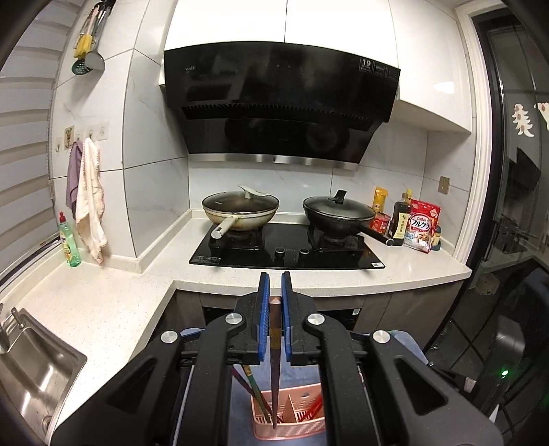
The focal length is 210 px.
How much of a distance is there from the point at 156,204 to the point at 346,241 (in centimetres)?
82.9

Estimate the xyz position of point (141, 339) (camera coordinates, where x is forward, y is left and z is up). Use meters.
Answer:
(0.377, 0.325, -0.284)

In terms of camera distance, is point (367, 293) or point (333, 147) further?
point (333, 147)

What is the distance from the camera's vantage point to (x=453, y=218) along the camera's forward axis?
0.844 metres

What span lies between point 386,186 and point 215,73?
1088mm

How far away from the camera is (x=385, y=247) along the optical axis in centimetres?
93.3

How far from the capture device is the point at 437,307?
0.760m

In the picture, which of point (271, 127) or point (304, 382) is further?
point (271, 127)

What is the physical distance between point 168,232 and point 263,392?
2.550ft

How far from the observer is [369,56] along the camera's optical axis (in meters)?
0.544

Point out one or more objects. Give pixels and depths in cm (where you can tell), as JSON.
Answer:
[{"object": "brown chopstick", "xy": [275, 360]}, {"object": "kitchen counter", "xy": [113, 305], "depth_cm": 44.5}, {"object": "pink basket", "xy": [288, 416]}]

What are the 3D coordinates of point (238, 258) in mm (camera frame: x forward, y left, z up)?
(772, 138, -132)

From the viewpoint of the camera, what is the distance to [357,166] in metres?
1.029

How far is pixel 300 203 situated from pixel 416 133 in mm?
882

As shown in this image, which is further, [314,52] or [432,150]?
[432,150]

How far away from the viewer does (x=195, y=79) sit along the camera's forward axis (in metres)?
0.597

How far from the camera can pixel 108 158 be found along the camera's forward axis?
480 millimetres

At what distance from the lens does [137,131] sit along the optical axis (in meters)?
0.535
